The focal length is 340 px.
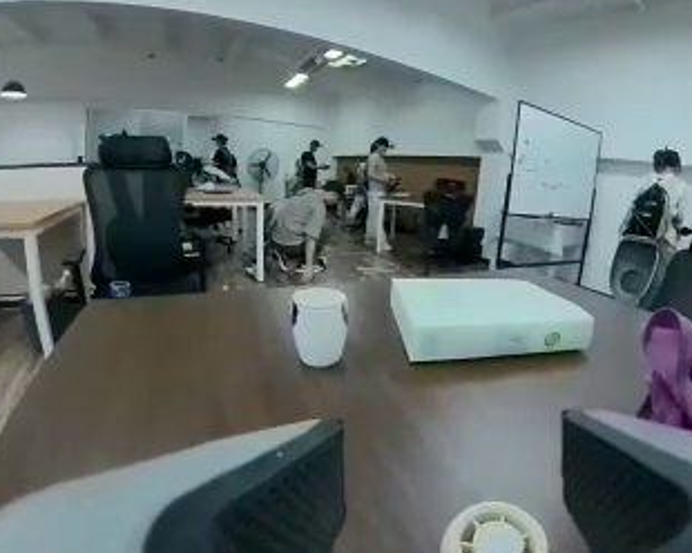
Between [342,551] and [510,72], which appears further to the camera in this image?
[510,72]

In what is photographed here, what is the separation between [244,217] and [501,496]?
416.0cm

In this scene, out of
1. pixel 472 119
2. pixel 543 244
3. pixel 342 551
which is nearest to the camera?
pixel 342 551

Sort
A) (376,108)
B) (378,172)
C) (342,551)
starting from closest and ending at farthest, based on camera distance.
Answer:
1. (342,551)
2. (378,172)
3. (376,108)

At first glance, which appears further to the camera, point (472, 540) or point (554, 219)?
point (554, 219)

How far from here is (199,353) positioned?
51.0 cm

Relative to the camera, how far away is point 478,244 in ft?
12.634

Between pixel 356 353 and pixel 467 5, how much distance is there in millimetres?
4129

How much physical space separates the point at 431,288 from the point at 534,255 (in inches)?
120.36

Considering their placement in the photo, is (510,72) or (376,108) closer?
(510,72)

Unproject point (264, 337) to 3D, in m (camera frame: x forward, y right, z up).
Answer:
(0.565, -0.134, -0.099)

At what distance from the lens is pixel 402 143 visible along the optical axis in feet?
17.313

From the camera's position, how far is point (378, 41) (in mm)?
2769

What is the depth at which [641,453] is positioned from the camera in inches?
1.89

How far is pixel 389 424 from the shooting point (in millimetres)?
364

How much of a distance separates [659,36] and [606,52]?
0.577 meters

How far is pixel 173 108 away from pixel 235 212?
7.458ft

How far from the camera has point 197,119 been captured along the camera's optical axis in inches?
201.36

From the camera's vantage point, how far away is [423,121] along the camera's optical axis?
489.1 cm

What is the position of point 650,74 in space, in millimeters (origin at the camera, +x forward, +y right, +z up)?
(1918, 2645, 1888)

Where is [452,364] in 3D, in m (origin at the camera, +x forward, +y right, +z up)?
(0.478, 0.153, -0.134)

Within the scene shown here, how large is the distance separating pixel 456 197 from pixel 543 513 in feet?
10.691

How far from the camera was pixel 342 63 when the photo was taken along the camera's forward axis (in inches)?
189.54
